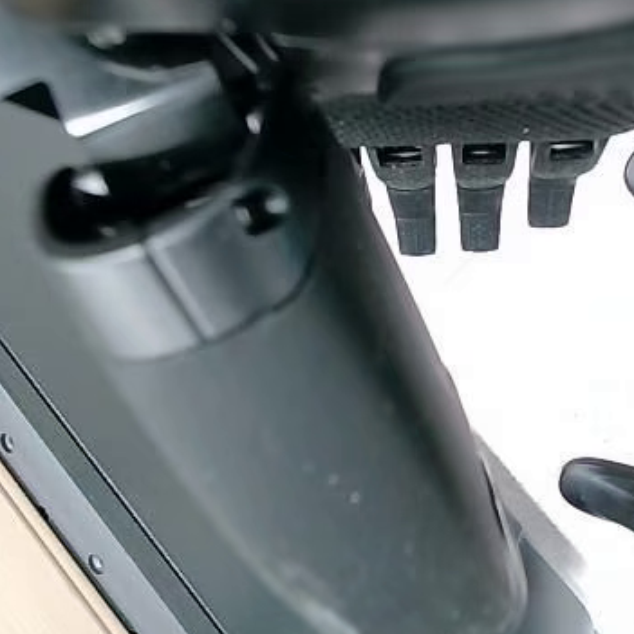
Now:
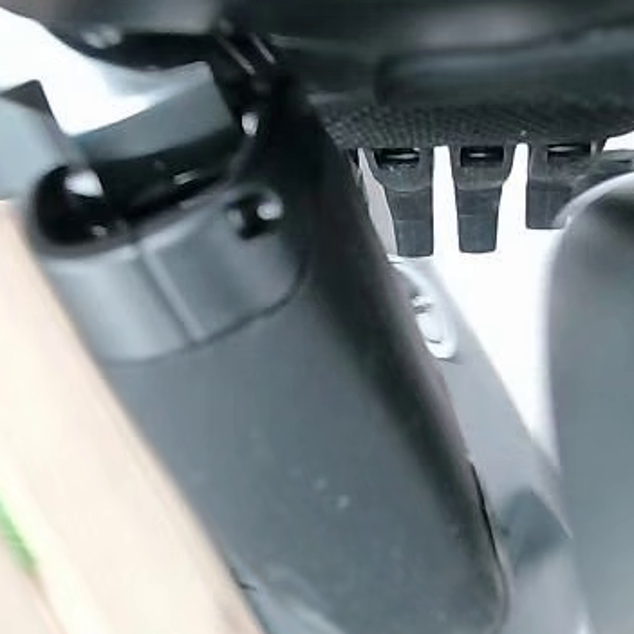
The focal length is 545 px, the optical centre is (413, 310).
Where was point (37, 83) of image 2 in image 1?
on the gripper
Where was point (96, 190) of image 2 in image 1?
on the gripper
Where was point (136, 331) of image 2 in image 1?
on the gripper
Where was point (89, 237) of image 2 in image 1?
on the gripper
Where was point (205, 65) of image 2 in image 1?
on the gripper
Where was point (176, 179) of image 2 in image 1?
on the gripper
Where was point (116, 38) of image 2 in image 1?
on the gripper
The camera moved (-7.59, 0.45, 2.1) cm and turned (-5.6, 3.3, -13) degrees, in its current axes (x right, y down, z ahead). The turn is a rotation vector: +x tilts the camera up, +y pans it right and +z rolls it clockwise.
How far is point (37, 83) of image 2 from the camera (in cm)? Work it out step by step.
In image 1: it moves with the camera, so can't triangulate
Depth: about 5.2 cm
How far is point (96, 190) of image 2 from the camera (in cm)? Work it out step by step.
In image 1: it moves with the camera, so can't triangulate
Depth: about 5.8 cm
